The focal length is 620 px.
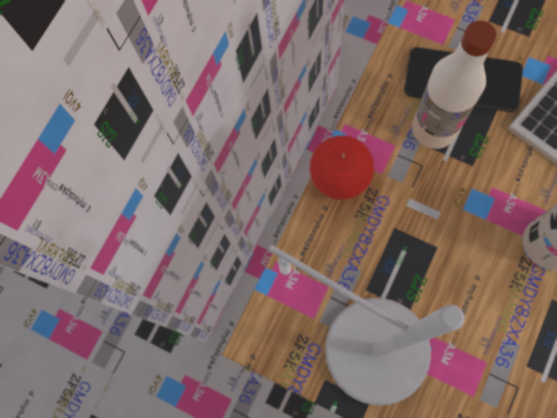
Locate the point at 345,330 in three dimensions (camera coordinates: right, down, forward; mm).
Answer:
(80, 146, 744)

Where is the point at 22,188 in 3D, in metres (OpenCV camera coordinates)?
(-0.206, -0.016, 0.497)

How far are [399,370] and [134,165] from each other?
0.39 meters

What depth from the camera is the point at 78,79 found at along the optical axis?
0.51 meters

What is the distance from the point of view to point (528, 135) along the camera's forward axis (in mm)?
799

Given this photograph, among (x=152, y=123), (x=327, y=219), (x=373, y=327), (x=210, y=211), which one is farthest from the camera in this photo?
(x=210, y=211)

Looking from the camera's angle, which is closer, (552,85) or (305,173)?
(552,85)

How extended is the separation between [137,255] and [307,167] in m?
0.91

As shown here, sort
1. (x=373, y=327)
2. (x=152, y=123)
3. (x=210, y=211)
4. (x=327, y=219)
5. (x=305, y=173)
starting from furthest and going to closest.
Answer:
(x=305, y=173) > (x=210, y=211) > (x=327, y=219) > (x=373, y=327) > (x=152, y=123)

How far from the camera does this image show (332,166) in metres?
0.74

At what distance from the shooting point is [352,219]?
795 millimetres

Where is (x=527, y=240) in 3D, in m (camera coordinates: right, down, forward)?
(0.304, 0.039, 0.752)

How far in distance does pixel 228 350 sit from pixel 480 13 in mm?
576

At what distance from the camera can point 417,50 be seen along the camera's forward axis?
2.776ft

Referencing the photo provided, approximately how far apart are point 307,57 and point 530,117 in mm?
543

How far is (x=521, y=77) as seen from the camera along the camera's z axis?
0.83 m

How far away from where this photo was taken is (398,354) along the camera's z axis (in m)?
0.73

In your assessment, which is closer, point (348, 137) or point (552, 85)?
point (348, 137)

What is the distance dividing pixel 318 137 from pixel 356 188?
95.7cm

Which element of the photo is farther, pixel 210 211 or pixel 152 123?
pixel 210 211

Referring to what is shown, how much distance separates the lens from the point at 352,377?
28.72 inches

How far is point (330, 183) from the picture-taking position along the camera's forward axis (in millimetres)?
746

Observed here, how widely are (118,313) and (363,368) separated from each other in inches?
39.40
